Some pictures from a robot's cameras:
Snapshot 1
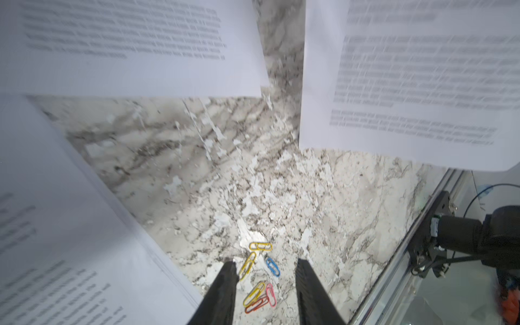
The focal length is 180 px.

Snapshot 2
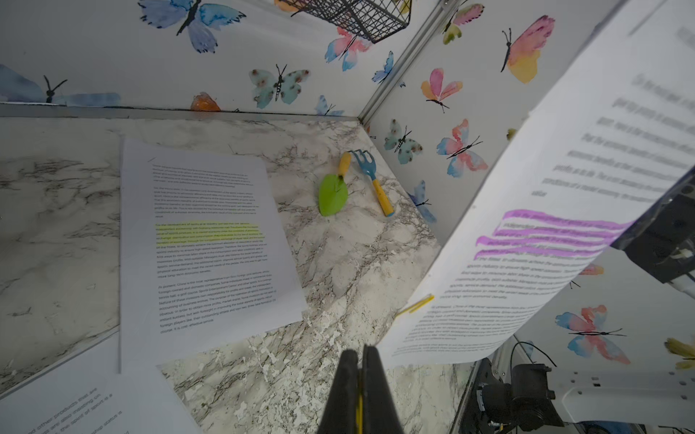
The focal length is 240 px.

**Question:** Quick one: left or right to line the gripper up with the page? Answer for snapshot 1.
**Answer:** right

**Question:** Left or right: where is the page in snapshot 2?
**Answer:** left

